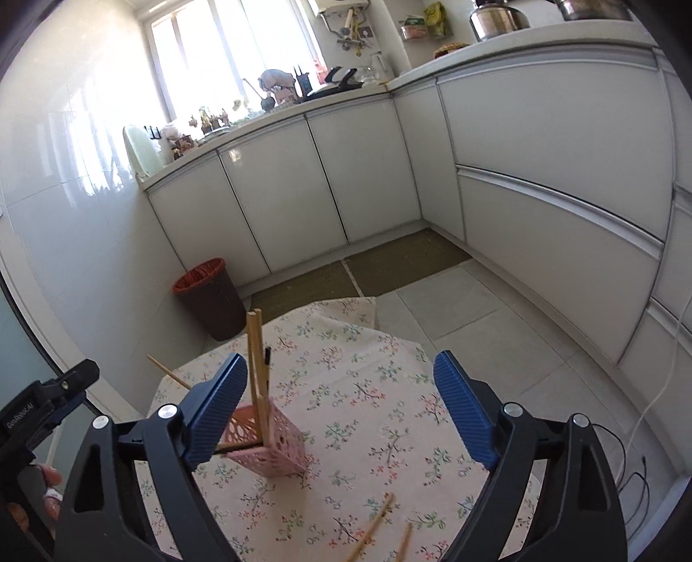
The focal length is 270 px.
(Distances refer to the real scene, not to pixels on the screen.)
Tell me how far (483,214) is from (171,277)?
4.181ft

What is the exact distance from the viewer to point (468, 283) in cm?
91.6

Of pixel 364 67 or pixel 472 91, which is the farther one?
pixel 364 67

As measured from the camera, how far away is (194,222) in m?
1.072

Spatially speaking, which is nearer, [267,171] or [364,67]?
[267,171]

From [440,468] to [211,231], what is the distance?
122.0 cm

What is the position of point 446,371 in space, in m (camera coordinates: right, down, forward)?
(0.041, 0.033, 0.095)

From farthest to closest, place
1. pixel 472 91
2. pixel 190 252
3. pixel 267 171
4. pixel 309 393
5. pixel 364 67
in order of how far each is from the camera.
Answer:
pixel 364 67 → pixel 190 252 → pixel 267 171 → pixel 472 91 → pixel 309 393

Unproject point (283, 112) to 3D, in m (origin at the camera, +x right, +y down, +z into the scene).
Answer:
(-0.240, -0.718, 0.918)

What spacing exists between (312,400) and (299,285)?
900 millimetres

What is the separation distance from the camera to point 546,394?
47.3cm

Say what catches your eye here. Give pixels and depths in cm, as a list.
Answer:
- basket (277, 450): 25.9 cm

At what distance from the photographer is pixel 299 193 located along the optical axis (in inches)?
44.11

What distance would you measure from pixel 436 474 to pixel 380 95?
1284 millimetres

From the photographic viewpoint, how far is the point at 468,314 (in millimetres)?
793

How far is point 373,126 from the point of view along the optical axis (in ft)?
3.367

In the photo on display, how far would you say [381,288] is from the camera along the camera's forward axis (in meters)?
1.058

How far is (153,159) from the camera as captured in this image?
101.3 centimetres
